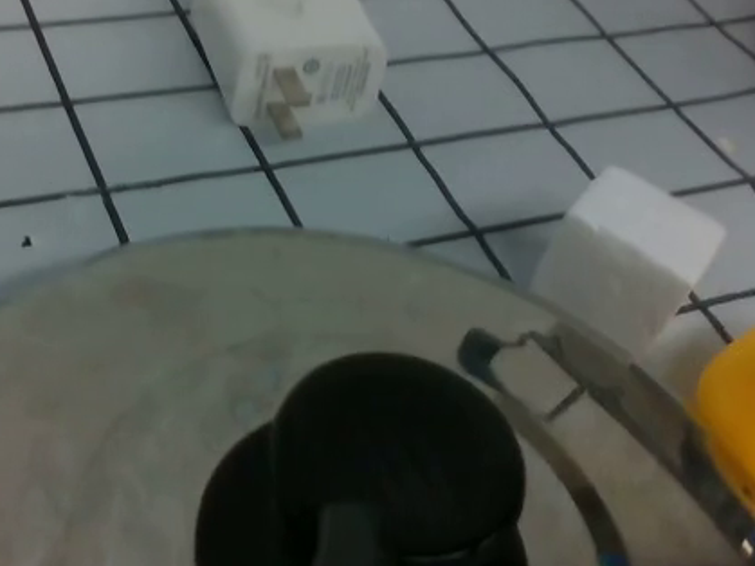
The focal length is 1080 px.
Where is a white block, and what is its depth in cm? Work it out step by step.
Location: (633, 249)
Edge pixels: (565, 216), (687, 296)
Apparent span = sqrt((687 - 565)^2 + (296 - 216)^2) = 146 px
Real span ≈ 3.3 cm
Distance = focal length * real span / apparent span = 1080 * 3.3 / 146 = 24.4 cm
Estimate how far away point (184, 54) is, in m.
0.34
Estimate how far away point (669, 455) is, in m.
0.20
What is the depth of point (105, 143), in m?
0.30
